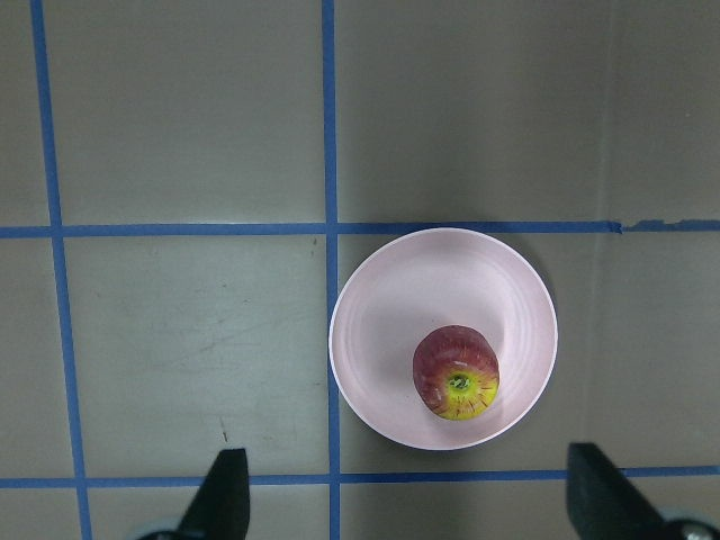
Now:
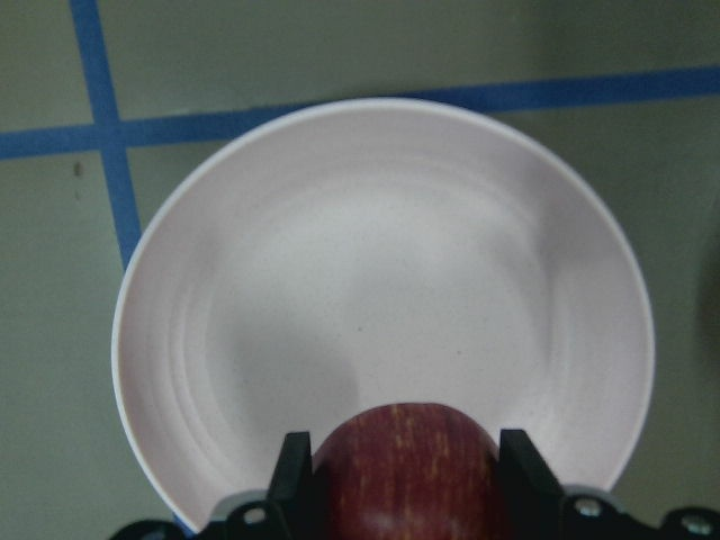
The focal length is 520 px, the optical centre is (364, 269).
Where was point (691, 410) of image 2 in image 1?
[575, 367]
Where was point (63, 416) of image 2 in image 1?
[284, 355]
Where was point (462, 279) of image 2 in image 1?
[477, 300]
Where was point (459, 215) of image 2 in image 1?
[478, 272]
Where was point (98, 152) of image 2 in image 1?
[325, 235]
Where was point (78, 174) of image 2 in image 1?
[315, 244]
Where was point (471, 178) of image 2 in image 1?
[484, 257]
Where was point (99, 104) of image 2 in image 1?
[329, 215]
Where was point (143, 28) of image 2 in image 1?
[354, 187]
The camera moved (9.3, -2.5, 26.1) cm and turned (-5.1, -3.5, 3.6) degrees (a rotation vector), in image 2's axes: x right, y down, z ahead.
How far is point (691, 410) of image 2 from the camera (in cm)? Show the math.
Same point in image 1: (575, 367)
Lens distortion: small
Without the rotation = (575, 367) rotated by (5.1, 3.5, -3.6) degrees = (615, 307)
Shift in y = 307 − 410 = -103 px
Pixels from centre = 307 − 269 = 38 px
Depth = (focal length × move down − pixels from centre × move ahead) / shift = (520 × (-2.5) − 38 × 26.1) / (-103) = (-1300 − 991.8) / (-103) = -2291.8 / (-103) = 22.3 cm
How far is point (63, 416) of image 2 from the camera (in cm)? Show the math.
Same point in image 1: (284, 355)
Lens distortion: small
Without the rotation = (284, 355) rotated by (5.1, 3.5, -3.6) degrees = (321, 311)
Shift in x = 321 − 63 = 258 px
Pixels from centre = 321 − 364 = -43 px
Depth = (focal length × move right − pixels from centre × move ahead) / shift = (520 × 9.3 − (-43) × 26.1) / 258 = (4836 − (-1122.3)) / 258 = 5958.3 / 258 = 23.1 cm
